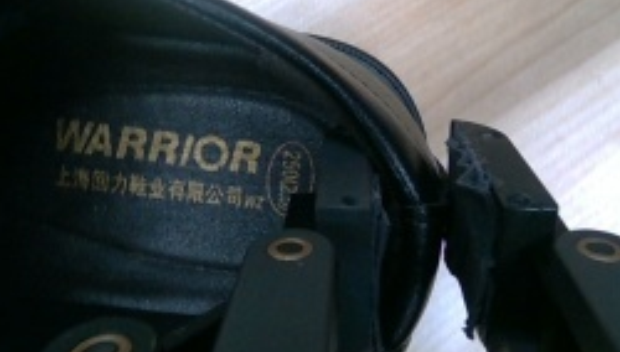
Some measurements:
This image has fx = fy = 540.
(1) What is the true 3D distance from the spot at (576, 100) to the spot at (373, 55)? In inches, please. A rough figure will do. Don't use digits.
Solution: Three inches
(2) Taking depth into account, what's the distance between the spot at (122, 204) and the spot at (601, 88)? In inches, please. A rough figure will do. Don't use digits.
Solution: Six inches
(3) the camera and the spot at (601, 88) less than 20 inches apart?
Solution: Yes
(4) Looking at this photo, what's the depth of the spot at (122, 204)? In inches, please. A rough figure will do. Don't use digits.
Solution: Six inches
(5) please estimate depth for the spot at (549, 70)
In inches, please. A rough figure will do. Don't use digits.
Solution: Seven inches
(6) Range to the spot at (85, 142)? In inches, please. A rough figure will do. Don't use digits.
Solution: Six inches
(7) Let me check the distance from the spot at (492, 112) to the spot at (85, 142). In inches, please. A rough figure will do. Don't use digits.
Solution: Five inches
